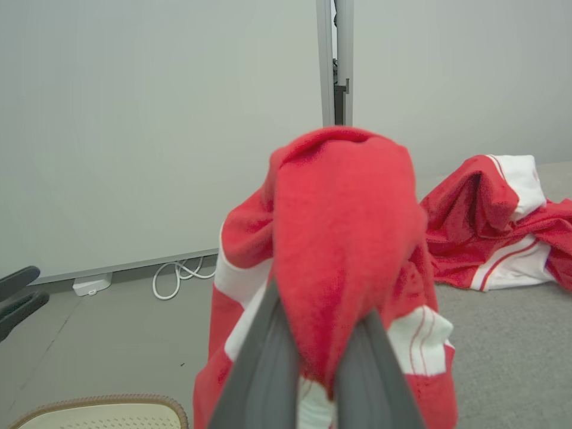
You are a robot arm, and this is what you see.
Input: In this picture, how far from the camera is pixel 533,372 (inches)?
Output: Approx. 7.9 inches
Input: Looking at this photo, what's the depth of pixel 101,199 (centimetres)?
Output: Approx. 75.7 centimetres
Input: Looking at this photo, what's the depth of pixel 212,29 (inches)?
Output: Approx. 23.1 inches
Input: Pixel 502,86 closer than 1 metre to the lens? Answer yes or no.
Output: Yes
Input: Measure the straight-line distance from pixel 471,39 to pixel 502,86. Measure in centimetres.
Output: Approx. 16.1 centimetres
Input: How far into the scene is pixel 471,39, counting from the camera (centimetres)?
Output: Approx. 61.4 centimetres
